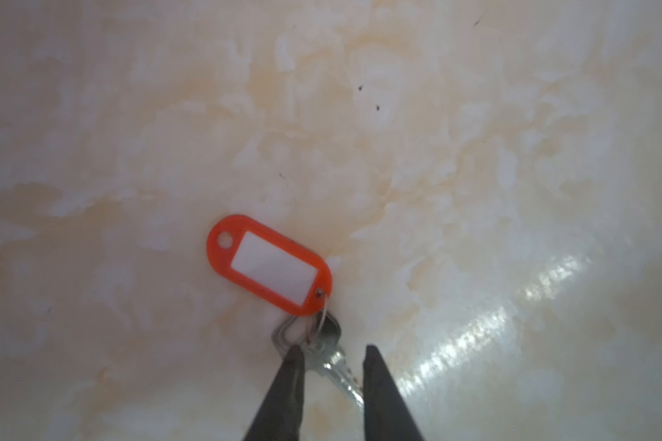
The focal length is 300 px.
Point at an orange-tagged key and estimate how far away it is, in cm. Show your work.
Pixel: (254, 256)
Opposite edges: (210, 233), (327, 296)
Size in pixels = √((327 − 210)² + (296 − 233)²) = 133 px
Physical size ≈ 4.9 cm
Distance from the camera = focal length × physical size ÷ size in pixels = 300 × 4.9 ÷ 133 = 11.1 cm
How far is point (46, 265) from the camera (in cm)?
11.3
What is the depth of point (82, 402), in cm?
11.5
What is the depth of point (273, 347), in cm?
11.5
